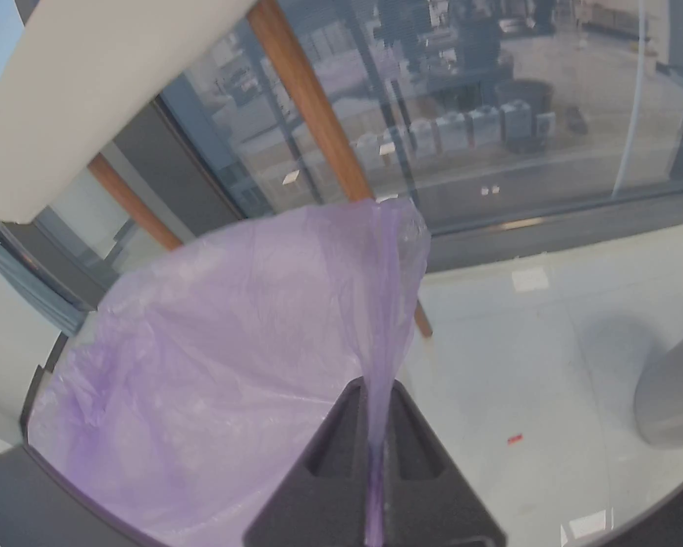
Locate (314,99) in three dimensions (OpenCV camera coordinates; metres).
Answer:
(-0.024, -0.136, 0.173)

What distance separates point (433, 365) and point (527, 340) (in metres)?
0.213

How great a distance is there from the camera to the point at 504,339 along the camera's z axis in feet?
1.585

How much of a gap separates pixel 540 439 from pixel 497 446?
3.29 inches

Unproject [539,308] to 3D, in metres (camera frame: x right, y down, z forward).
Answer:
(0.447, 0.089, 0.477)

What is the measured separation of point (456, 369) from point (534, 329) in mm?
196

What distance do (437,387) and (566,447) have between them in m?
0.289

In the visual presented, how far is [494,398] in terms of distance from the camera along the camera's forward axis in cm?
42.9

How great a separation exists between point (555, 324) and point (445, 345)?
0.256 m

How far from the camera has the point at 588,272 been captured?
45.1cm

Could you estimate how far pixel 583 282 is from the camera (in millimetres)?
448

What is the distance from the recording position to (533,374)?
413mm

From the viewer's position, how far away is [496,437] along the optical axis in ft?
1.265

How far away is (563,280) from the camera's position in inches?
18.83

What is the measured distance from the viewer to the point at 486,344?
499 millimetres

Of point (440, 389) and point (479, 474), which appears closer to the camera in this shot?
point (479, 474)

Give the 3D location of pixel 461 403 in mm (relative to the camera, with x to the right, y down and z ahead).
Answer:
(238, 271, 455)

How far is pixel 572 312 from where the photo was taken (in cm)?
42.9

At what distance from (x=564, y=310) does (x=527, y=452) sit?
0.315m
